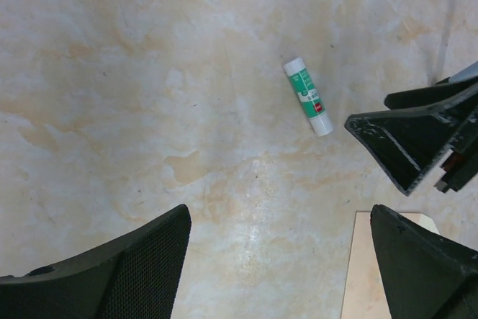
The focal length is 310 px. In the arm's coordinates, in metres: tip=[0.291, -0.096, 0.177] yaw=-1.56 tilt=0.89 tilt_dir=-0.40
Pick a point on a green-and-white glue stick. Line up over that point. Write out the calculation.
Green-and-white glue stick: pixel (299, 78)
Going straight down, the gripper lands at: (204, 182)
Error right in the image ≈ 0.090 m
Error up in the image ≈ 0.101 m
Image right, in the arm's axes = (cos(yaw), sin(yaw)) = (cos(-1.56), sin(-1.56)) = (0.011, -1.000)
Image up, in the arm's axes = (-sin(yaw), cos(yaw)) = (1.000, 0.011)
Move = error right × image right + error up × image up = 0.090 × (0.011, -1.000) + 0.101 × (1.000, 0.011) = (0.102, -0.089) m
New position = tip + move = (0.291, -0.096) + (0.102, -0.089) = (0.393, -0.185) m
Length of the move = √(0.102² + (-0.089)²) = 0.135 m
Lined up already (within 0.02 m)? 0.135 ≥ 0.02, so no
